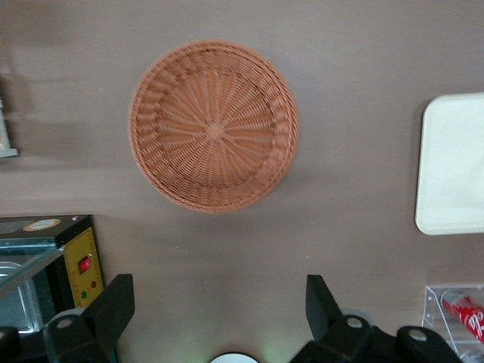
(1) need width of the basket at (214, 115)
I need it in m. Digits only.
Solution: 0.292
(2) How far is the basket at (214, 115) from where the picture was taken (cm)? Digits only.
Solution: 54.7
